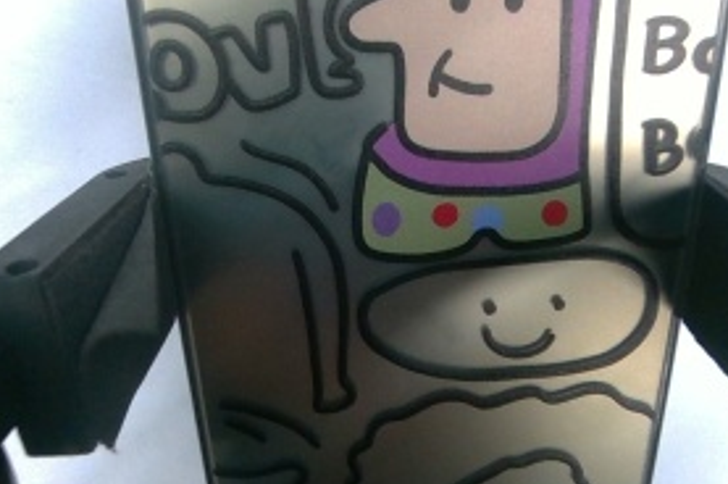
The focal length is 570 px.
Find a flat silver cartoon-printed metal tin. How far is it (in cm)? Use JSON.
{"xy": [421, 235], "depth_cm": 7.2}
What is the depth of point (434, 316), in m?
0.076
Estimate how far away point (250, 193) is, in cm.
7.0
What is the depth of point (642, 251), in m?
0.076
